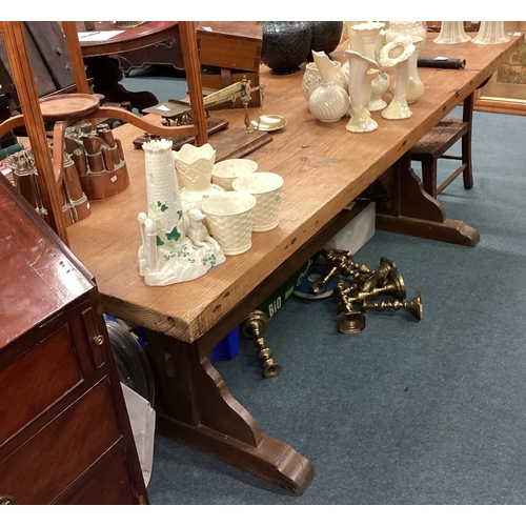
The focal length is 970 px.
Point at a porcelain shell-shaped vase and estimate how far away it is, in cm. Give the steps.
Position in the image: (402, 75)
Edges: (398, 118), (399, 36)
Apparent span = √((399 - 398)² + (118 - 36)²) = 82 px
Actual span ≈ 19.0 cm
Distance from the camera = focal length × actual span / apparent span = 970 × 19.0 / 82 = 224.8 cm
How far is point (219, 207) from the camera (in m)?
1.789
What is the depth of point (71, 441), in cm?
162.1
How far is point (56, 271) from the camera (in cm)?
154.6
